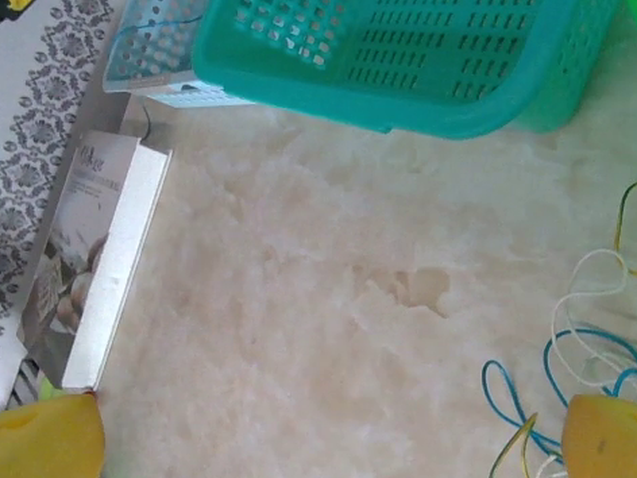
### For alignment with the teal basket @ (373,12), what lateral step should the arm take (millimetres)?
Right: 33 millimeters

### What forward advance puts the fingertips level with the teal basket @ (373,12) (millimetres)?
Approximately 361 millimeters

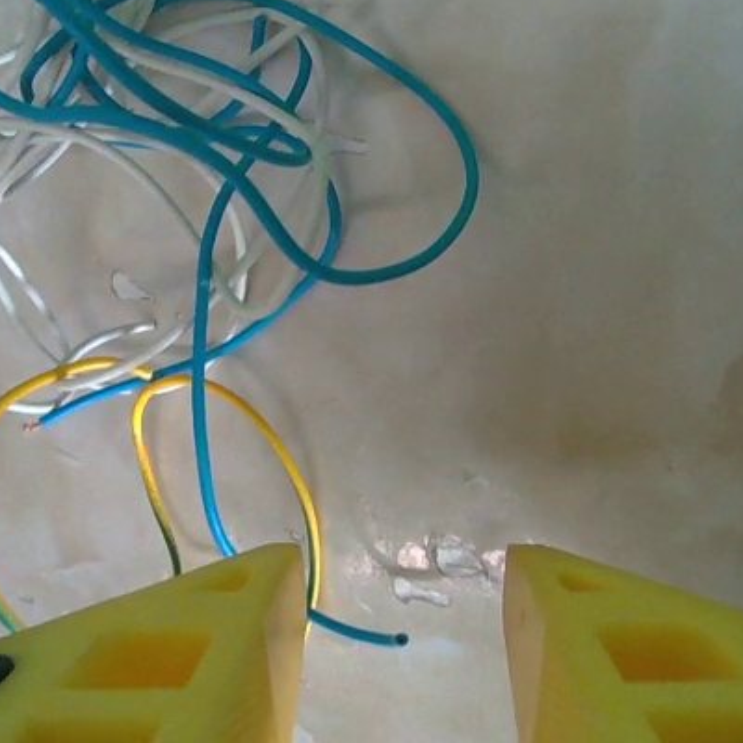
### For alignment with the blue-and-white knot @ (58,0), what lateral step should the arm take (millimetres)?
Left: 47 millimeters

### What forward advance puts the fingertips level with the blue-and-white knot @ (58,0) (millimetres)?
Approximately 38 millimeters

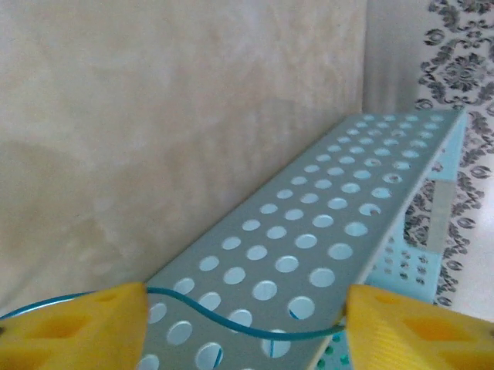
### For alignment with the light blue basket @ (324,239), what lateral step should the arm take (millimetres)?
Right: 33 millimeters

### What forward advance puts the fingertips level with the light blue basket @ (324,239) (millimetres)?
Approximately 35 millimeters

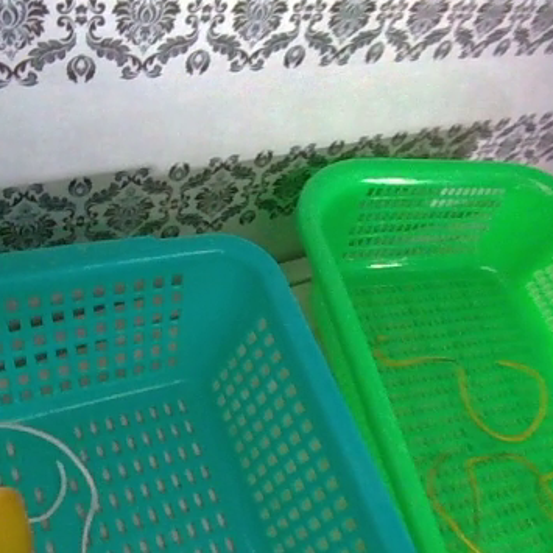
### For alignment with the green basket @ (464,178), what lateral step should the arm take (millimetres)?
Right: 100 millimeters

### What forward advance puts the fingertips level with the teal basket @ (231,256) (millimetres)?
Approximately 247 millimeters

